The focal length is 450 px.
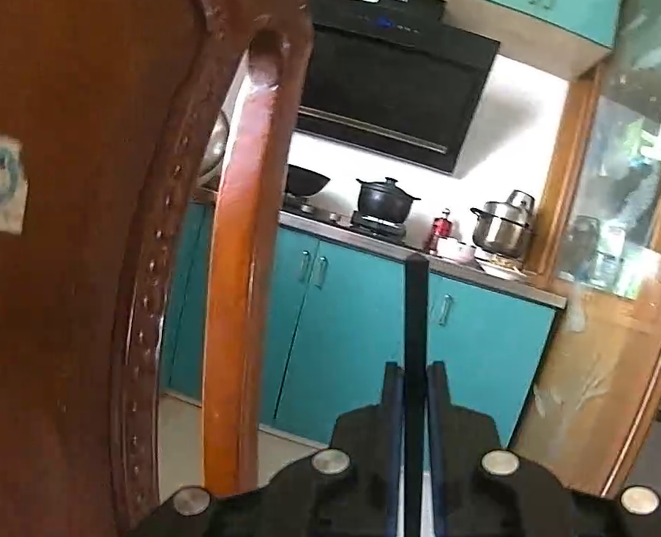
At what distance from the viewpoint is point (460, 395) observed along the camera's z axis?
146.5 centimetres

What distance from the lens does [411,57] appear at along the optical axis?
1.591 m

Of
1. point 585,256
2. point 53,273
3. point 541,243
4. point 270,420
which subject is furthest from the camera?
point 541,243

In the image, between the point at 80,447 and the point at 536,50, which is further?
the point at 536,50

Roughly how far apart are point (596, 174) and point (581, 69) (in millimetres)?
604

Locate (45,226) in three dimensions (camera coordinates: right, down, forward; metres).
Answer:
(-0.087, -0.012, 0.115)

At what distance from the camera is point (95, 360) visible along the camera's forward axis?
14.3cm

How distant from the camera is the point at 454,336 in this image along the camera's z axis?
1.448 m

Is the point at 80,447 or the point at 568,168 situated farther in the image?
the point at 568,168

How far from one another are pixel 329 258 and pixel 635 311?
3.099ft

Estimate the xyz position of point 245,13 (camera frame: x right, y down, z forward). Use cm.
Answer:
(-4.6, -12.2, 19.2)

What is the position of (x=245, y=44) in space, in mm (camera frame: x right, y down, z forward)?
(-45, -107, 197)

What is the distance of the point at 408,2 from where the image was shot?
1570 mm

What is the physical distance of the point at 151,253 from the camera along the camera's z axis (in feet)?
0.543

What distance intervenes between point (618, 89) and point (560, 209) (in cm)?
57.1

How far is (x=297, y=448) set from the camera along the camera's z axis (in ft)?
4.957

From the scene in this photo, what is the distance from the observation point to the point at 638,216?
41.20 inches

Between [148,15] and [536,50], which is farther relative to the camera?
[536,50]

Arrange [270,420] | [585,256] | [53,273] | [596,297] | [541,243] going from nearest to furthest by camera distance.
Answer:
[53,273] < [596,297] < [585,256] < [270,420] < [541,243]

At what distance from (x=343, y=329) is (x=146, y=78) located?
137.6cm

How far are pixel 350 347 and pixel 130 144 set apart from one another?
138.8cm

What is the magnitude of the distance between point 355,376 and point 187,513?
4.823ft

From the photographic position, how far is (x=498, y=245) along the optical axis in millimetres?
1736
